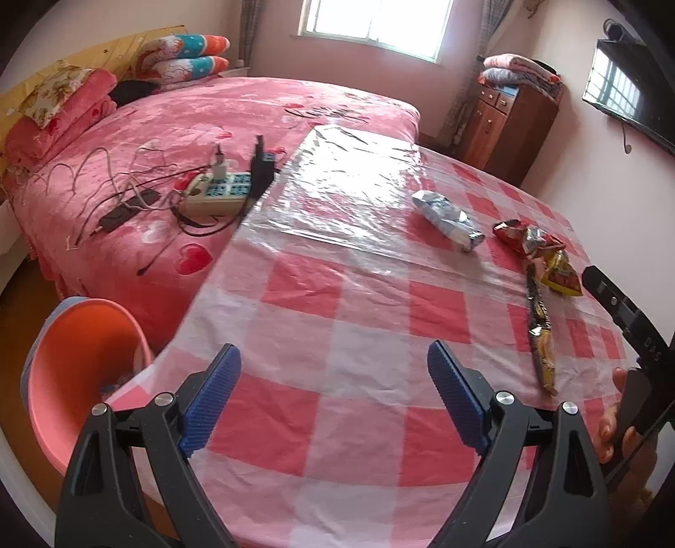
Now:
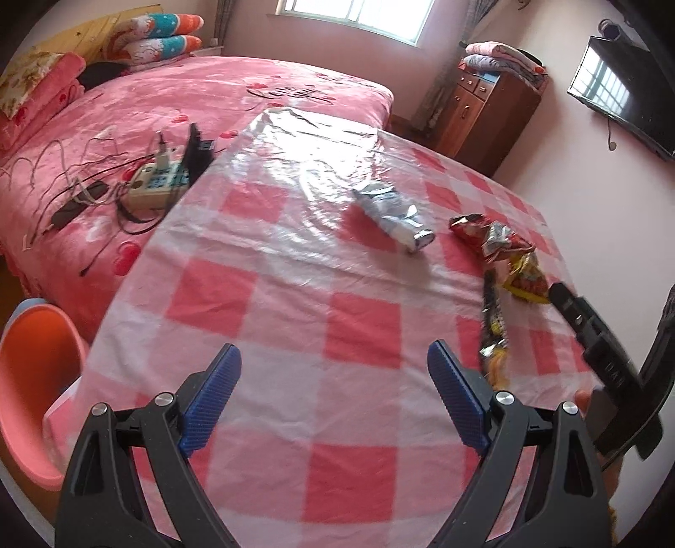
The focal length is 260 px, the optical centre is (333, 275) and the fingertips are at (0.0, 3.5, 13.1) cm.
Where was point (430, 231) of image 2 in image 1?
[480, 232]
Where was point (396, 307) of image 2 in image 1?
[461, 294]
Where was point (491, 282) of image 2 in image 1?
[532, 276]
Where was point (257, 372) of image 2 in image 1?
[356, 347]
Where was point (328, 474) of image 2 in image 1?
[421, 436]
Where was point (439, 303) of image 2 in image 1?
[493, 292]
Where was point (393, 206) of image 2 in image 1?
[448, 212]
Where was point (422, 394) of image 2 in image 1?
[489, 365]
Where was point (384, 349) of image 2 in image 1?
[456, 328]
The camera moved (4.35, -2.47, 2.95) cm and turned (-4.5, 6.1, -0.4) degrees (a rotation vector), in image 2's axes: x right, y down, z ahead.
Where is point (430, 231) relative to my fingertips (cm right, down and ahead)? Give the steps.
In image 1: (480, 232)
Lens distortion: too large to triangulate
Depth by eye ≈ 23.3 cm
Right of the camera ≈ 9.2 cm
Down from the camera ≈ -4.2 cm
From the fingertips = (right, down, depth) - fingertips = (9.2, -4.2, 23.3) - (0.0, 3.5, 13.1) = (9.2, -7.7, 10.2) cm
Would closing now pinch that exact spot? no
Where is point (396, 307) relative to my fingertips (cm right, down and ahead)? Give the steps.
In image 1: (461, 294)
Lens distortion: small
Without the rotation = (461, 294) rotated by (4.5, -6.1, 0.4) degrees = (428, 274)
Shift in y = 274 - 307 = -33 px
Pixels from centre = 274 - 275 = -1 px
Depth = (focal length * move down - pixels from centre * move ahead) / shift = (260 * (-2.47) - (-1) * 2.95) / (-33) = (-642.2 - (-2.95)) / (-33) = -639.25 / (-33) = 19.4 cm
Right of the camera ≈ 4.9 cm
Down from the camera ≈ 2.5 cm
From the fingertips = (right, down, depth) - fingertips = (4.9, 2.5, 19.4) - (0.0, 3.5, 13.1) = (4.9, -1.0, 6.3) cm
Would closing now pinch that exact spot? no
